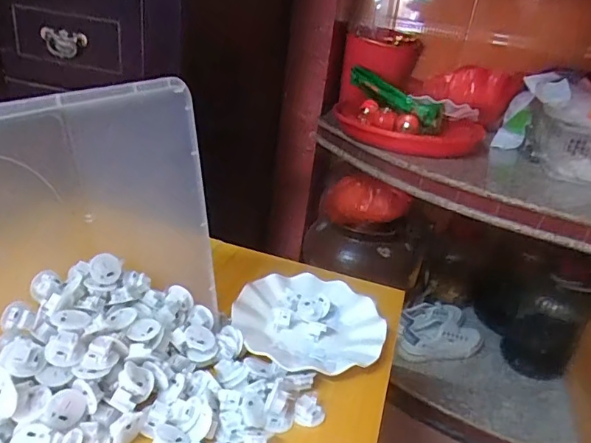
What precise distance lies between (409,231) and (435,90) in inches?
14.52

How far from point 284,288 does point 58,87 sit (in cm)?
57.3

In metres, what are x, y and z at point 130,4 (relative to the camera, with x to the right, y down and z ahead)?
(-0.262, -0.345, 0.763)

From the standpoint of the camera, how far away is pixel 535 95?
1032 millimetres

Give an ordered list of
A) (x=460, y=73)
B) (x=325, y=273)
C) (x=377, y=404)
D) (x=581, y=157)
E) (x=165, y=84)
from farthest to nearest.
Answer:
(x=460, y=73)
(x=581, y=157)
(x=325, y=273)
(x=377, y=404)
(x=165, y=84)

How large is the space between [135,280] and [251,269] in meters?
0.264

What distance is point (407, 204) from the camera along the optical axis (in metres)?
1.206

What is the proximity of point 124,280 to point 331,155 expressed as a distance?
0.819 metres

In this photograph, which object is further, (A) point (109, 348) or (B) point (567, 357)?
(B) point (567, 357)

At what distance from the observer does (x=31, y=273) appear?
1.754ft

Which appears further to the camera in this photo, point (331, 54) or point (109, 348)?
point (331, 54)

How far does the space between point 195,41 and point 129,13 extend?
550mm

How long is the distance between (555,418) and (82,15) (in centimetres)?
130.7

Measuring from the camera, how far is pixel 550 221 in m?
0.846

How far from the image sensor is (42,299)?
0.478 metres

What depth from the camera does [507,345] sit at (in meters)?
1.264

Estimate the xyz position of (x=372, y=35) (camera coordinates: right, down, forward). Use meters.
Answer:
(0.197, -0.475, 1.231)

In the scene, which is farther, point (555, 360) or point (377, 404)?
point (555, 360)

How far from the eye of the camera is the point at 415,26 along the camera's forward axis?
4.124ft

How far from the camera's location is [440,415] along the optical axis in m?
1.118

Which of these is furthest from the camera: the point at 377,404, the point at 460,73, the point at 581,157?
the point at 460,73

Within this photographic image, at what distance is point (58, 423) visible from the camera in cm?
40.8

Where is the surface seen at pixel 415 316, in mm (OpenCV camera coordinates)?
(322, 254, 1296)
